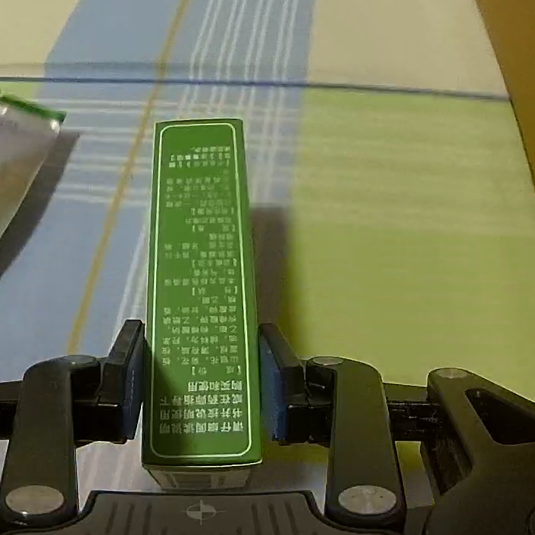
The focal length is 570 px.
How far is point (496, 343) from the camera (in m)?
0.188
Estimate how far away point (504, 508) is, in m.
0.051
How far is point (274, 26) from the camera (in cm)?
29.9
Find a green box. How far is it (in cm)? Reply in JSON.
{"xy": [203, 372], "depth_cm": 10.7}
